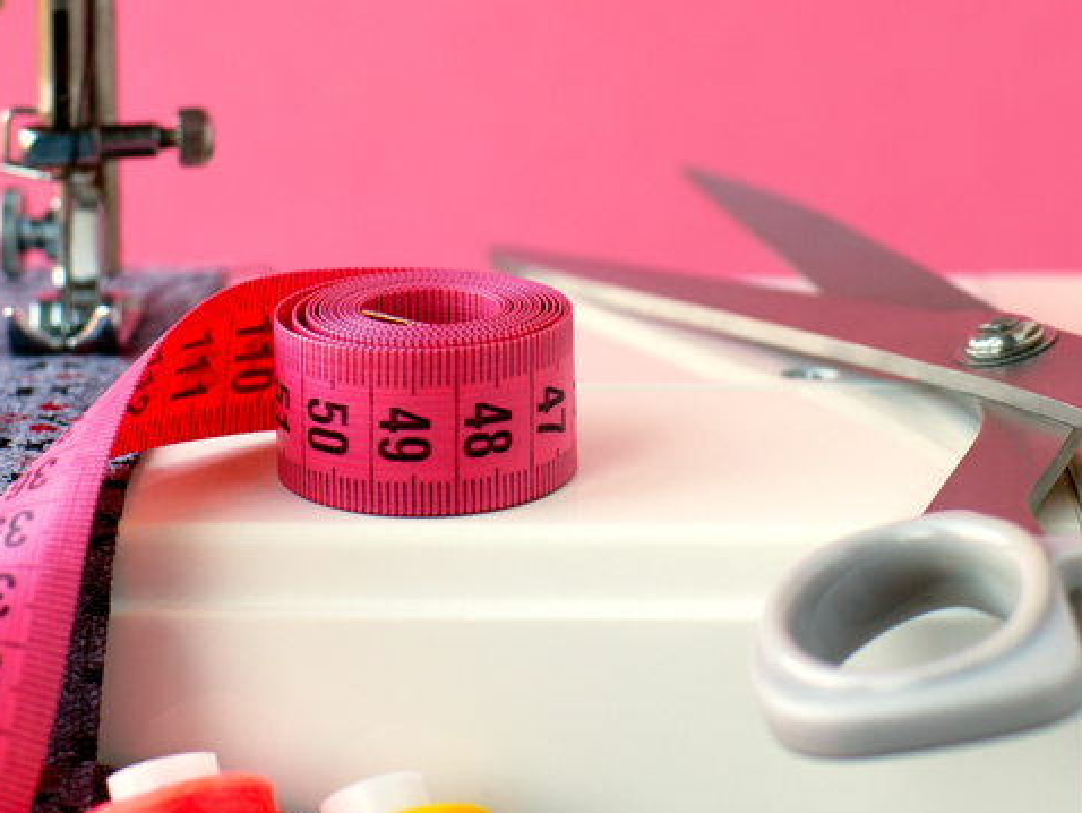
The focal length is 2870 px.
| the rolled measuring tape located at (426, 392) → the spot at pixel (607, 675) length (mm) | 41 |
| the rolled measuring tape located at (426, 392) z-depth (mm) | 356 |
| depth to the spot at pixel (193, 379) (mm) | 379 |
| the spot at pixel (557, 517) depth from viewpoint (mm) | 357 |
| camera range to the spot at pixel (607, 675) (mm) | 350 |
